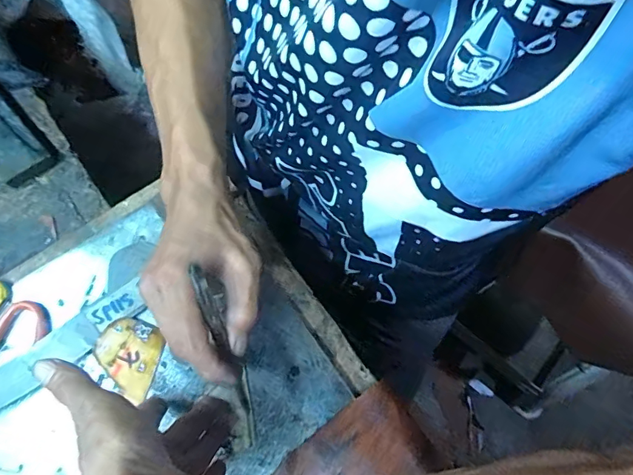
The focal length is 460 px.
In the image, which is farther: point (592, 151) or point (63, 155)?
point (63, 155)

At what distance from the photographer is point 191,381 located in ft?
1.23

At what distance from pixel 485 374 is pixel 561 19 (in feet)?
4.17

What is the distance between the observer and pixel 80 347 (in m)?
0.38

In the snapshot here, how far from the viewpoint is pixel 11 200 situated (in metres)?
0.47

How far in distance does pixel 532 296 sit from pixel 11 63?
97.0cm

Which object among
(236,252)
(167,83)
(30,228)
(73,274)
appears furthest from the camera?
(30,228)

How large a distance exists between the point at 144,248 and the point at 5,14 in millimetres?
643

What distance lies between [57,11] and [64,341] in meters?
0.75

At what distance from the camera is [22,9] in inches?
31.05

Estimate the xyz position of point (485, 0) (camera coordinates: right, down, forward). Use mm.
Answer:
(64, -90, 173)

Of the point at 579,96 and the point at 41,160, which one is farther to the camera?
the point at 41,160

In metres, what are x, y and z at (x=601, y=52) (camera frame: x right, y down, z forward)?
(0.094, -0.061, 0.150)

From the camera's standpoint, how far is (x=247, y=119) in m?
0.41

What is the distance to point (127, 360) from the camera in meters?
0.38

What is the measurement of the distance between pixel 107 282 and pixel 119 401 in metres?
0.17

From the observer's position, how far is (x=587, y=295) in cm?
87.5

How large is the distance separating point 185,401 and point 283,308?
0.11m

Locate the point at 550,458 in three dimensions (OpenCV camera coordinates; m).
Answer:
(0.087, 0.082, 0.168)

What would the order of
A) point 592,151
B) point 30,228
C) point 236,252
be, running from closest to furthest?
point 592,151
point 236,252
point 30,228

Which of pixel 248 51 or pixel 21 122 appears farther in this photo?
pixel 21 122

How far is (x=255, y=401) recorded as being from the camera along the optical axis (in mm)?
367

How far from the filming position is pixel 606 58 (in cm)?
15.0
